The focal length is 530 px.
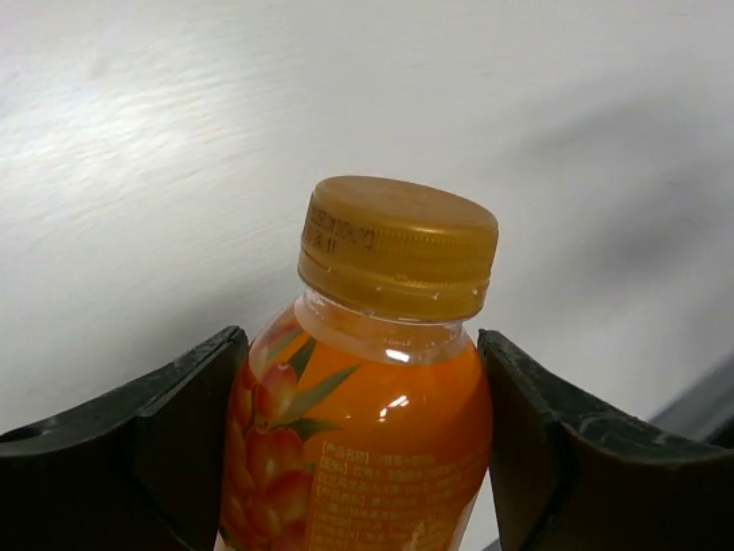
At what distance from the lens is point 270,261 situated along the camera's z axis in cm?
27.8

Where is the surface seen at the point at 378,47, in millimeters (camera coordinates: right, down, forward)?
(7, -127, 295)

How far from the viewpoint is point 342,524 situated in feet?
0.326

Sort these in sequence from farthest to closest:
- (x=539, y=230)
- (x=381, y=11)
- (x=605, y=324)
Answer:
1. (x=605, y=324)
2. (x=539, y=230)
3. (x=381, y=11)

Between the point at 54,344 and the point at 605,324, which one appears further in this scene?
the point at 605,324

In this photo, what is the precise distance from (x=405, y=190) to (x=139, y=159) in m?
0.175

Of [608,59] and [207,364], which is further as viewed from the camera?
[608,59]

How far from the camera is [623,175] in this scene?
38.7 centimetres

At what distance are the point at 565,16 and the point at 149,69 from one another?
26.9 centimetres

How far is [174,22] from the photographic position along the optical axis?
0.816 feet

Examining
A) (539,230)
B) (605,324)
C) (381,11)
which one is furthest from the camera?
(605,324)

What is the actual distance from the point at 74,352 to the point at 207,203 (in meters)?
0.092

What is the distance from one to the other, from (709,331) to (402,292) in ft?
1.513

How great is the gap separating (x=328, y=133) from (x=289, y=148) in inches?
0.94

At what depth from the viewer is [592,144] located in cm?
37.1

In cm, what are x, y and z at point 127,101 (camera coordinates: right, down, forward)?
(-10.9, -7.9, 24.3)

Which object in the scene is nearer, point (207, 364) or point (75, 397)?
point (207, 364)

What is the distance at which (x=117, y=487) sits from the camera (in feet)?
0.249

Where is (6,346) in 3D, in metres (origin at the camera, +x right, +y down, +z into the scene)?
(-0.156, 0.031, 0.230)

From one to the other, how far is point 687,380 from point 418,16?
1.213 ft

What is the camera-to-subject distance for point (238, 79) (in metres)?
0.263

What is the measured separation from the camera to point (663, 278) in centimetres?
41.6

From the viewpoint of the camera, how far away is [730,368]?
18.47 inches
